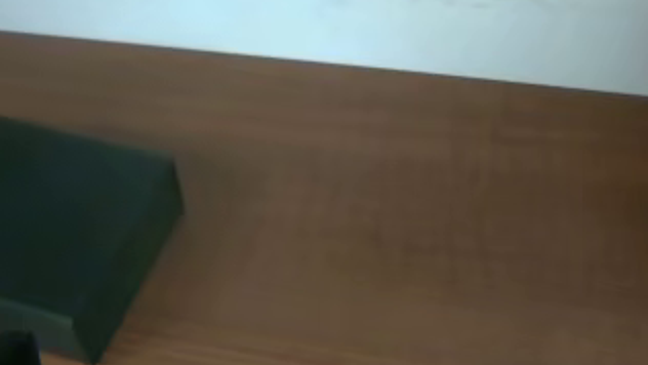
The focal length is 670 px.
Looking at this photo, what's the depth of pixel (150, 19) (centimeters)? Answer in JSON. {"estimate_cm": 85.8}
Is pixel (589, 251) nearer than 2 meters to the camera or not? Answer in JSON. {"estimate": true}
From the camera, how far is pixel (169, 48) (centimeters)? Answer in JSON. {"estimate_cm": 89.0}
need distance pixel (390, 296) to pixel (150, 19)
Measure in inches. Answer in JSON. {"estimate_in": 18.7}
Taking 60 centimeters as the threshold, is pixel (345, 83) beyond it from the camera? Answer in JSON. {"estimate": true}
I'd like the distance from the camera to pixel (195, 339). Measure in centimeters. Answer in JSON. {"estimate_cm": 63.3}
